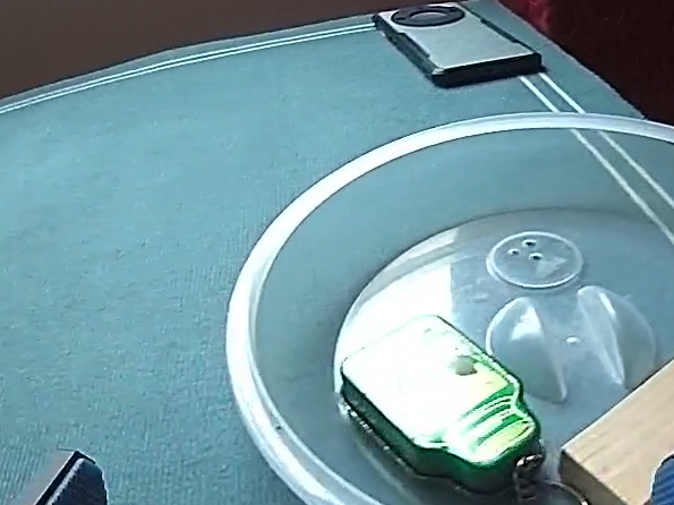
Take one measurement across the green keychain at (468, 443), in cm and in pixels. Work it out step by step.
True size ≈ 3.7 cm
Opposite edges: (438, 478), (521, 384)
Size in pixels = √((521 - 438)² + (478 - 384)²) = 125 px
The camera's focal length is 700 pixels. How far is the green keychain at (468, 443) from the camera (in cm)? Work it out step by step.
Depth = focal length × true size / size in pixels = 700 × 3.7 / 125 = 20.7 cm
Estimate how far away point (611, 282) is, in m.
0.263
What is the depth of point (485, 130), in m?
0.305
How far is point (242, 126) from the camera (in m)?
0.414
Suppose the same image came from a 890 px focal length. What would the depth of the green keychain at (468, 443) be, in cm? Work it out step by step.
Depth = focal length × true size / size in pixels = 890 × 3.7 / 125 = 26.3 cm
